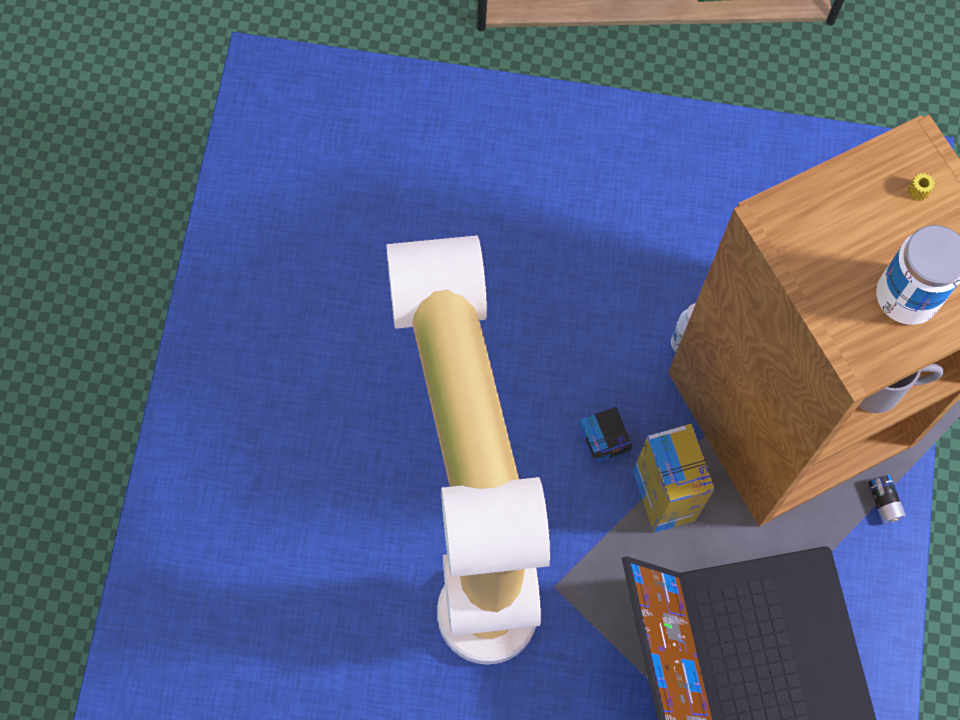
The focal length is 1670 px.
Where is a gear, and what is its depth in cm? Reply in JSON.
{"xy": [921, 186], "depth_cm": 188.6}
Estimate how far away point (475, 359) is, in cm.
197.2
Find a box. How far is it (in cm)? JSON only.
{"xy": [673, 478], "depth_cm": 216.7}
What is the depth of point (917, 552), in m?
2.321
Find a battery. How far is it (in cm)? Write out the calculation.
Location: (886, 499)
Endpoints: (878, 477), (894, 520)
Apparent span = sqrt((894 - 878)^2 + (520 - 477)^2) = 46 px
Actual span ≈ 6.3 cm
Distance = focal length * actual span / apparent span = 1670 * 6.3 / 46 = 228.7 cm
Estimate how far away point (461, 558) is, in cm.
186.9
